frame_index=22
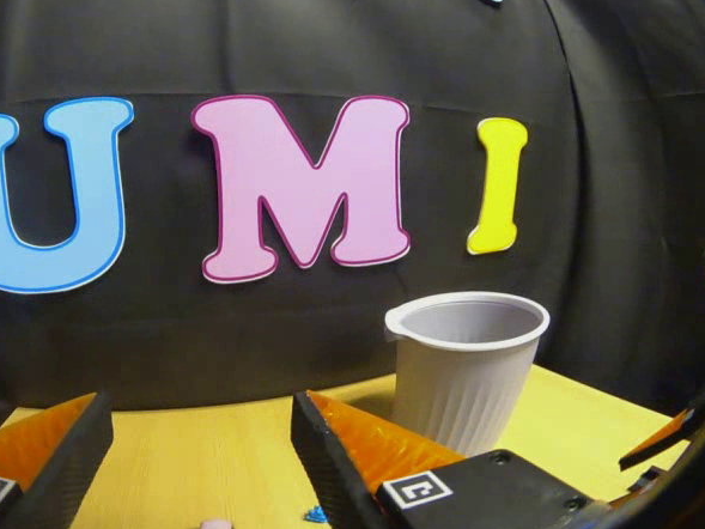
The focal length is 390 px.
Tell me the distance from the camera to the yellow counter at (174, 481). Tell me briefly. The depth is 457 millimetres.
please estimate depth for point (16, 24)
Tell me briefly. 305 millimetres, roughly.
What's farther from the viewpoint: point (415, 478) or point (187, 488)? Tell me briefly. My answer is point (187, 488).
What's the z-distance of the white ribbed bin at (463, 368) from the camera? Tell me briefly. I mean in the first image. That's 494 millimetres.
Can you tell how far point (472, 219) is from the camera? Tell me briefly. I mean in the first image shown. The depth is 789 millimetres.
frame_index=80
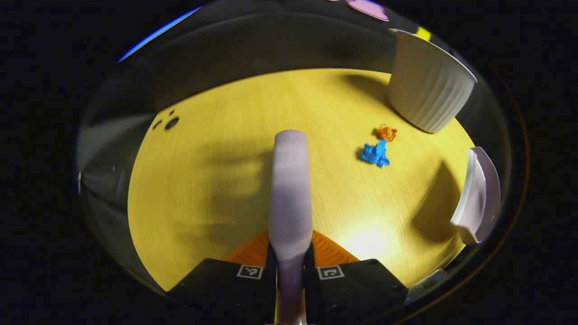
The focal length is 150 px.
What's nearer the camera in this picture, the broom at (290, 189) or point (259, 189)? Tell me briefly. The broom at (290, 189) is nearer.
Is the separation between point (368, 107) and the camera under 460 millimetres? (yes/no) yes
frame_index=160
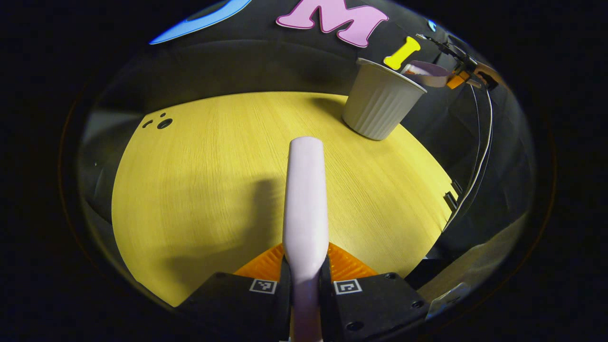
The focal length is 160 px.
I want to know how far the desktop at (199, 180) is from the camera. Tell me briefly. Maybe 206 millimetres.
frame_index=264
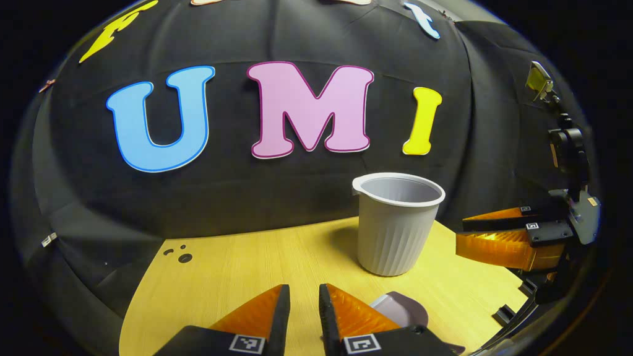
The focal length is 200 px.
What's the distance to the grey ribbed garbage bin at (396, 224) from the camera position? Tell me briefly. 377 millimetres from the camera.
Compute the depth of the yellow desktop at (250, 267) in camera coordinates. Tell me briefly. 460 millimetres from the camera.
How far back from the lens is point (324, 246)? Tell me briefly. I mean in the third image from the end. I'd say 102 millimetres.
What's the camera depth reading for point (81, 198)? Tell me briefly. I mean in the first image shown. The depth is 444 millimetres.
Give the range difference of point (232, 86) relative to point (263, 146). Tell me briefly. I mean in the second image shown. Point (232, 86) is farther by 109 millimetres.
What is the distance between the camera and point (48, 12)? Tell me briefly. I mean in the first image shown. Depth: 328 millimetres.
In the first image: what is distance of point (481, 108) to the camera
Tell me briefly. Roughly 745 millimetres from the viewpoint.
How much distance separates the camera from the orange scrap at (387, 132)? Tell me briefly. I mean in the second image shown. 225 millimetres.
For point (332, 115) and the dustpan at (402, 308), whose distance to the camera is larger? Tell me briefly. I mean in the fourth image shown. I'd go with point (332, 115).
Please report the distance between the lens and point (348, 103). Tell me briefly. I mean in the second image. Looks like 292 millimetres.
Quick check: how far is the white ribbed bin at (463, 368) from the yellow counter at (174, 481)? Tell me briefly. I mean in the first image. Around 453 millimetres, point to point.
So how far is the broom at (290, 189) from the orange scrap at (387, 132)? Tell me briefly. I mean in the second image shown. 236 millimetres
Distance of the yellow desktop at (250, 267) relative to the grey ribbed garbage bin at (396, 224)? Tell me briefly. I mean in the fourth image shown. They're about 390 millimetres apart.
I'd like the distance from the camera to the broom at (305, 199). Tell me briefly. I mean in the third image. Roughly 117 millimetres from the viewpoint.
